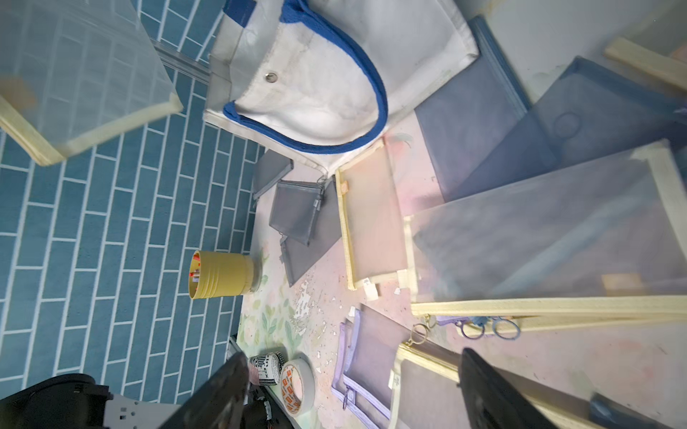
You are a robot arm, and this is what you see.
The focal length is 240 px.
The lateral offset of the small metal snap @ (272,77) from the gripper fingertips is 8.0 cm to the left.
Along the tool axis, the small metal snap @ (272,77) sits beyond the tool tip by 22.6 cm.
For the arm to point straight at the small metal snap @ (272,77), its up/down shift in the gripper's own frame is 10.1 cm up.
